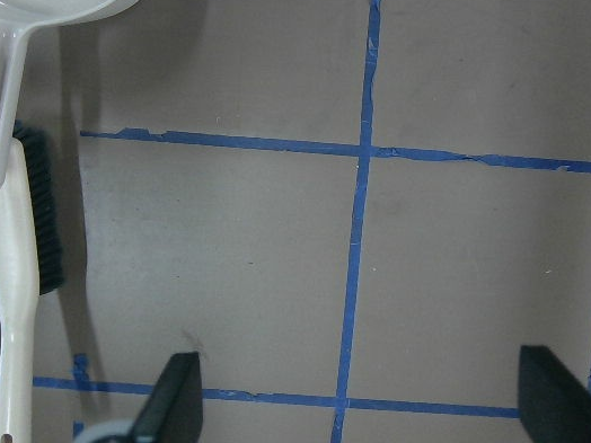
Which way must you shift to be aligned with the brush bristles @ [43, 207]: left or right?
Left
What's the approach-axis offset to the brush bristles @ [43, 207] from the fingertips, in inches?
About 11.5 inches
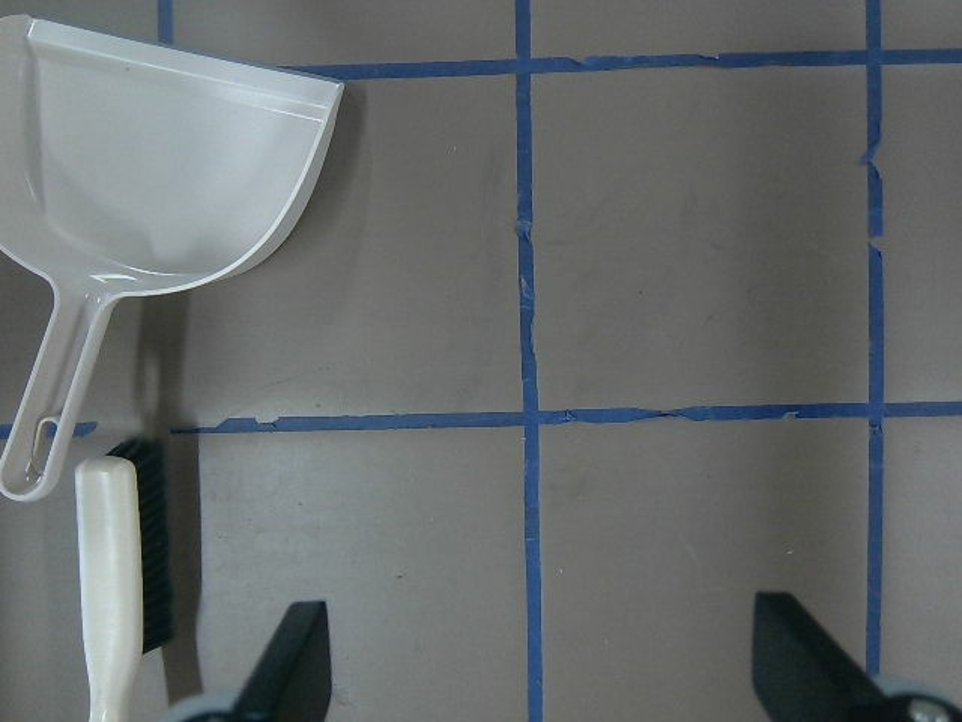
Which way must you shift to be aligned with the dustpan @ [167, 167]: left or right?
Left
What's the approach-axis offset to the dustpan @ [167, 167] from the fingertips, in inches?
About 13.0 inches
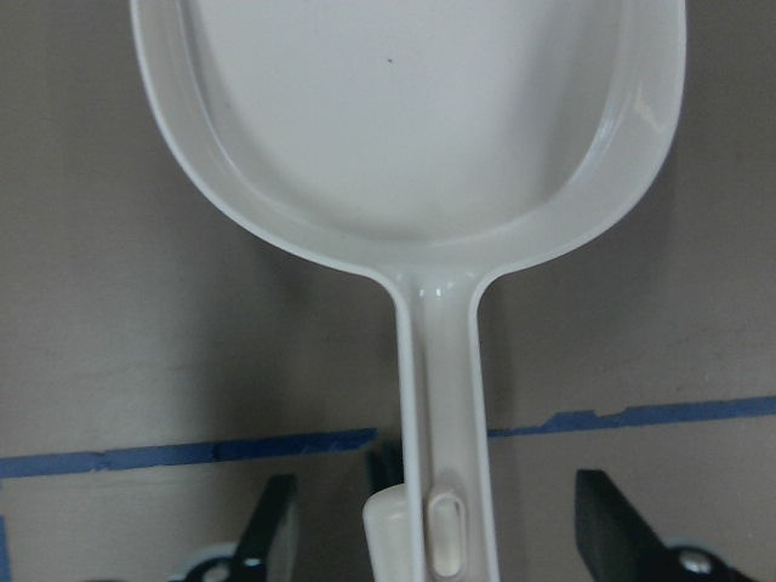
What's the approach-axis offset to the handle @ [443, 401] from the fingertips, in inches?
About 1.8 inches
